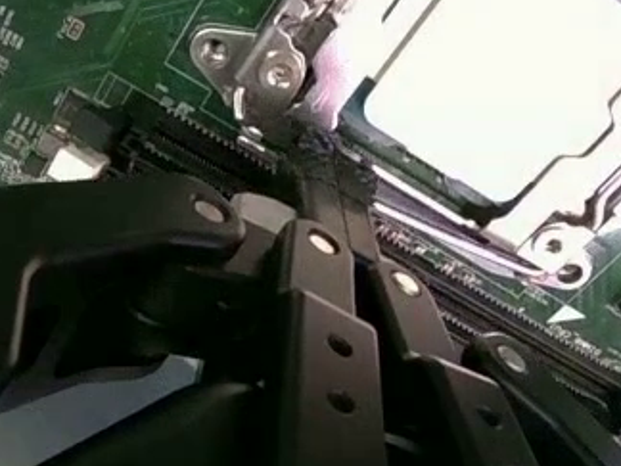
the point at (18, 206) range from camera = 0.091 m
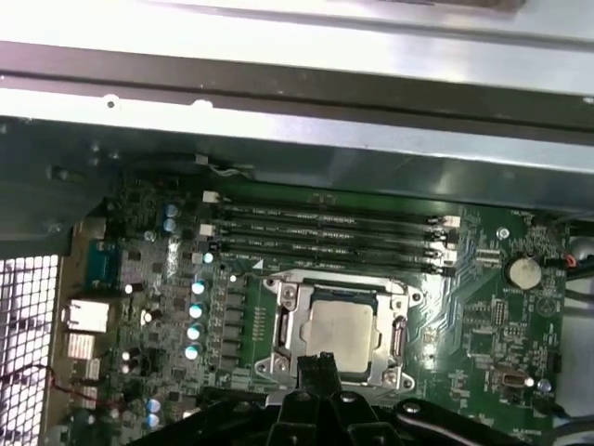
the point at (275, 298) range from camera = 0.237 m
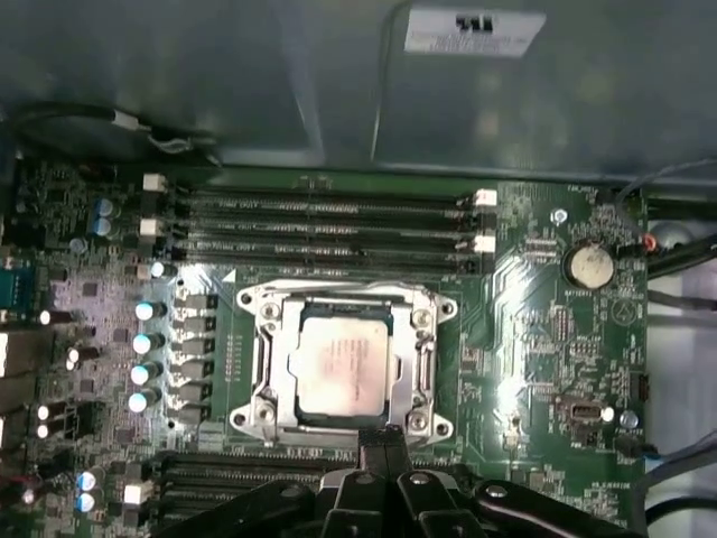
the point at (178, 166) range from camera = 0.211 m
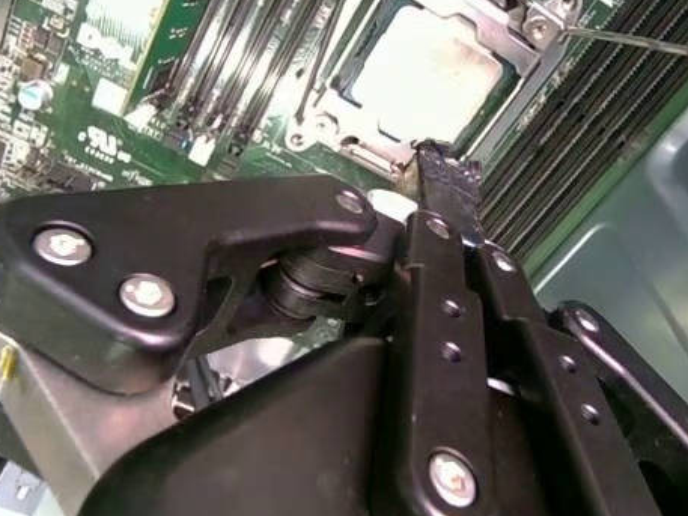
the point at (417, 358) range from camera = 0.079 m
